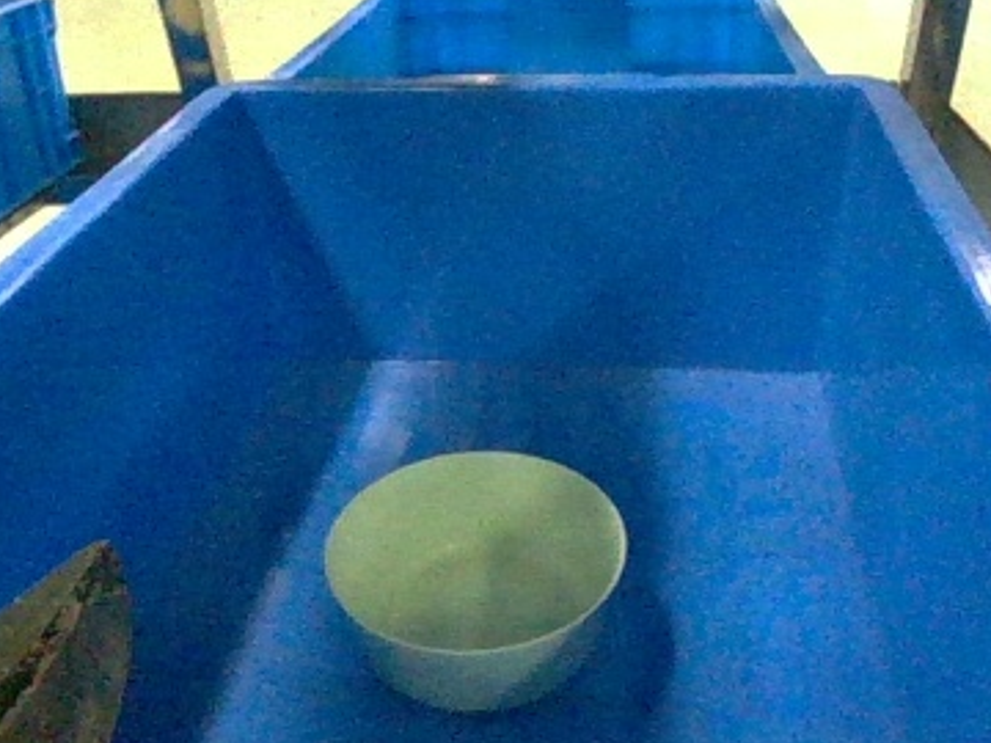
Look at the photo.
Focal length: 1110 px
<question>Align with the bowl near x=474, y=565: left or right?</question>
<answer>left</answer>
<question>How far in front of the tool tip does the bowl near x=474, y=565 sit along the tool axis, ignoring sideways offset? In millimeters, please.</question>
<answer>302</answer>
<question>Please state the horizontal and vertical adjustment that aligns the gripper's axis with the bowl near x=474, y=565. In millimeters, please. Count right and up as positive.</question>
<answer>(-20, -267)</answer>
